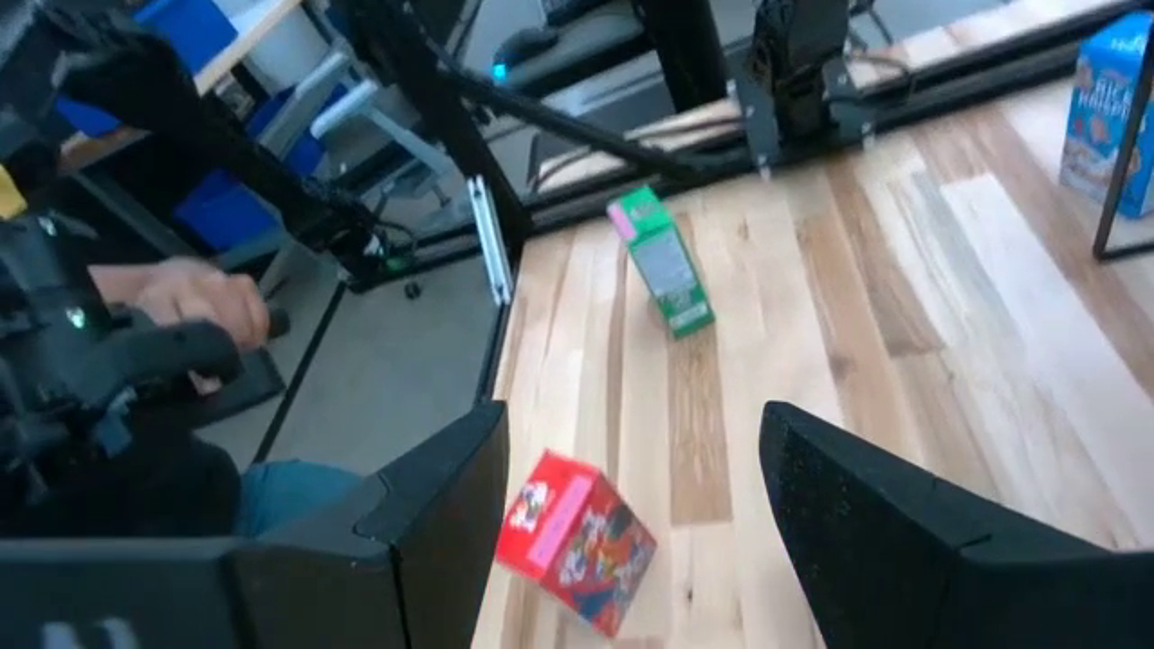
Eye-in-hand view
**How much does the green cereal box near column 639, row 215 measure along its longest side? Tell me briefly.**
Best guess, 13.7 centimetres.

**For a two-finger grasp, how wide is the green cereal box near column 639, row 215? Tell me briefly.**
Probably around 4.2 centimetres.

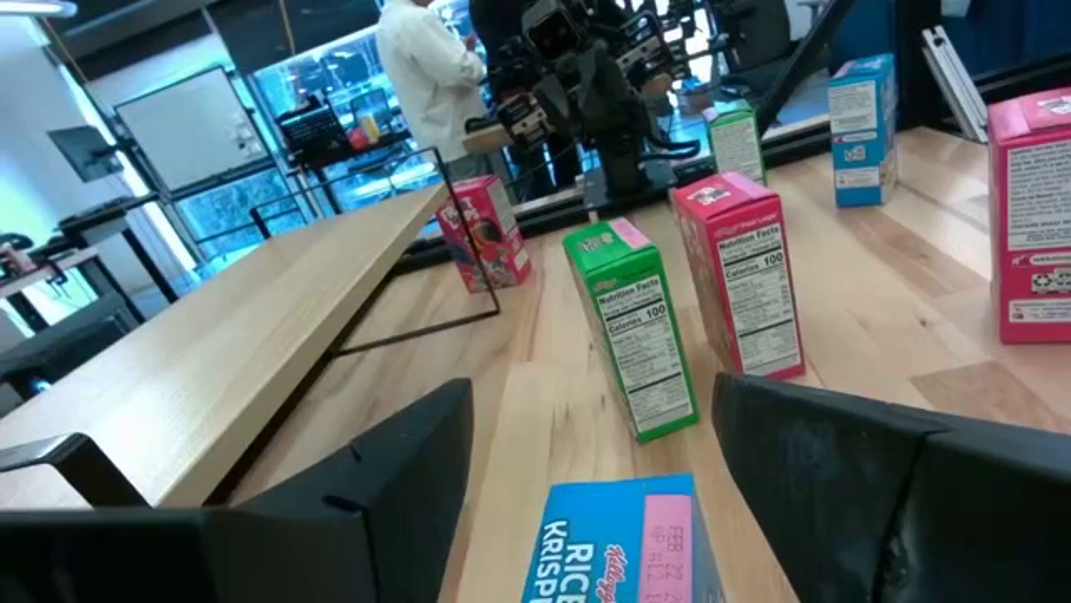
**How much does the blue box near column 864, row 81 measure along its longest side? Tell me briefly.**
Best guess, 13.4 centimetres.

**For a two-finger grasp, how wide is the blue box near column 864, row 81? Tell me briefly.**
Probably around 5.7 centimetres.

